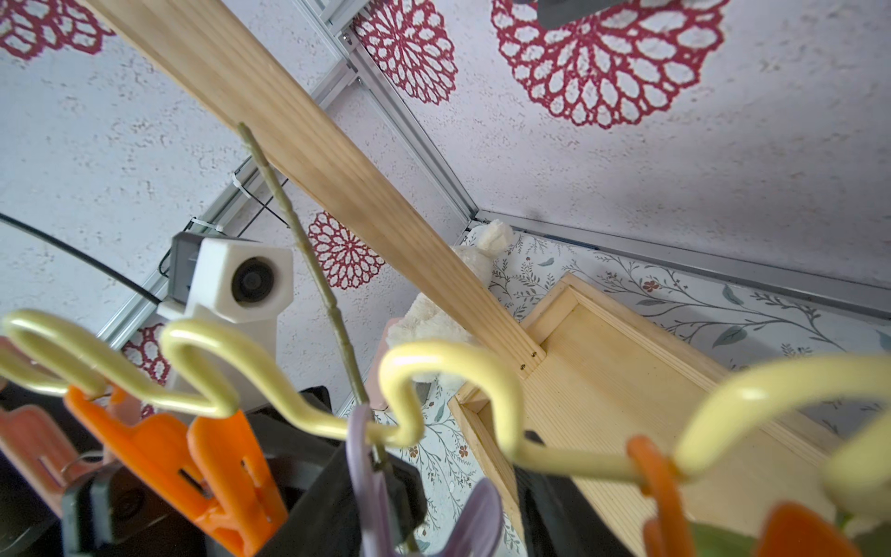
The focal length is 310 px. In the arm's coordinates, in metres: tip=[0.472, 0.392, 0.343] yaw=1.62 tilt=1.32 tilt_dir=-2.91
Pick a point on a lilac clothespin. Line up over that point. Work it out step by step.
Lilac clothespin: pixel (358, 448)
Spot straight below the gripper: below the picture
Gap right in the picture ≈ -0.010 m
Gap up in the picture ≈ -0.005 m (as if seen from straight overhead; perspective puts the point's pixel above the landing spot)
Picture right, in the arm's axes = (cos(yaw), sin(yaw)) = (cos(1.62), sin(1.62)) = (-0.049, 0.999)
Picture up, in the arm's axes = (-sin(yaw), cos(yaw)) = (-0.999, -0.049)
Move = gap right × picture right + gap up × picture up = -0.010 × (-0.049, 0.999) + (-0.005) × (-0.999, -0.049) = (0.005, -0.010) m
Goal = tip + move = (0.472, 0.392) + (0.005, -0.010) = (0.477, 0.382) m
Distance to move = √(0.005² + (-0.010)²) = 0.011 m
Lined up to begin with (within 0.02 m)? 0.011 < 0.02, so yes
